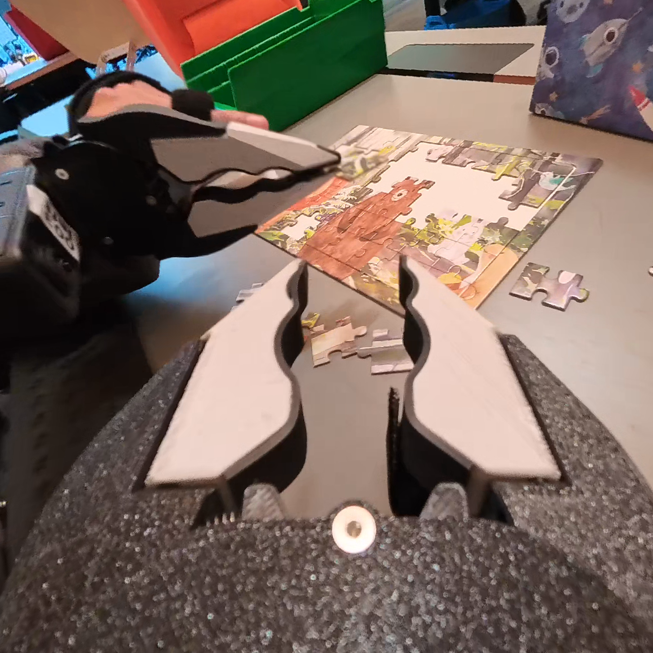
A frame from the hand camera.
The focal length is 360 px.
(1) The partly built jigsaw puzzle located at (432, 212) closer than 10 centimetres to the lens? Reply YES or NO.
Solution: NO
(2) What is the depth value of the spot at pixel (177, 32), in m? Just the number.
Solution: 0.651
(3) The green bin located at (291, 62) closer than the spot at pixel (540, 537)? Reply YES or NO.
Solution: NO
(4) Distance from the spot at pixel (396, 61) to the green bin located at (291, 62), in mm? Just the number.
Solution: 198
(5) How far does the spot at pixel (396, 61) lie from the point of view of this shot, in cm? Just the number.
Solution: 56.7
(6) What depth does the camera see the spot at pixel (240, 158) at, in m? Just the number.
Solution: 0.202
